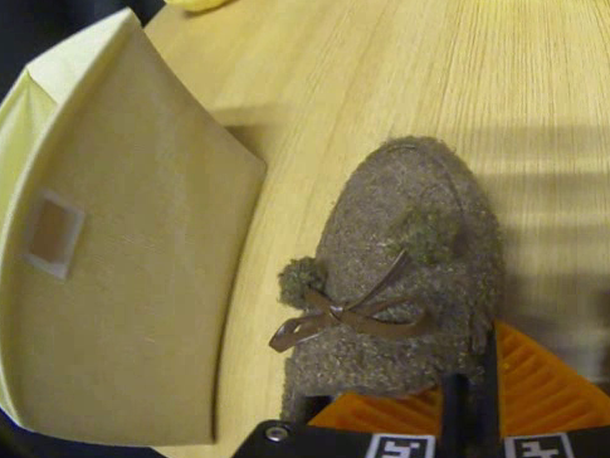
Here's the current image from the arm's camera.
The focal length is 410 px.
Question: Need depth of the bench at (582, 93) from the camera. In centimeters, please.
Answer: 22

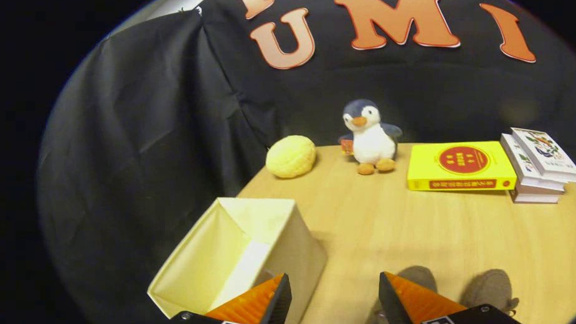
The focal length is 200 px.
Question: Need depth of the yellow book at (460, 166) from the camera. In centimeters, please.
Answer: 34

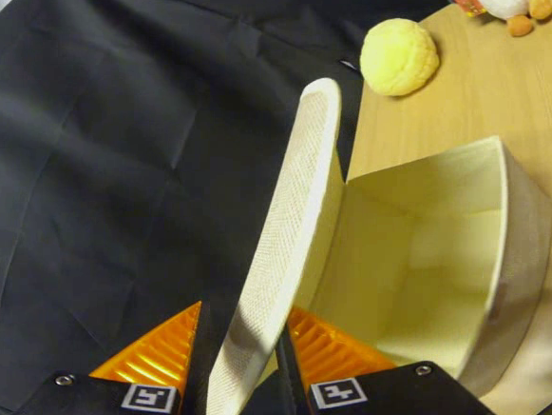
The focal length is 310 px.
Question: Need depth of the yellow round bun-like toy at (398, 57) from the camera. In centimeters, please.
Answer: 46

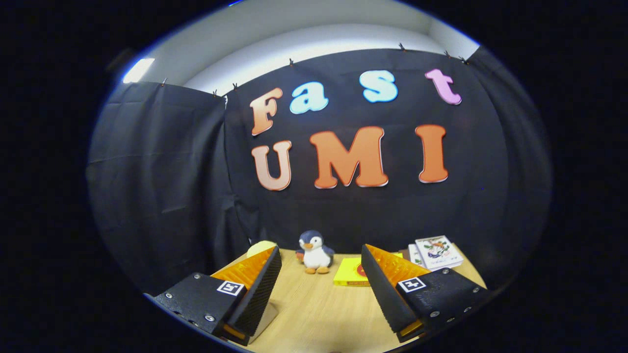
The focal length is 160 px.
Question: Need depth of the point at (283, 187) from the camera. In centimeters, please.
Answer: 92

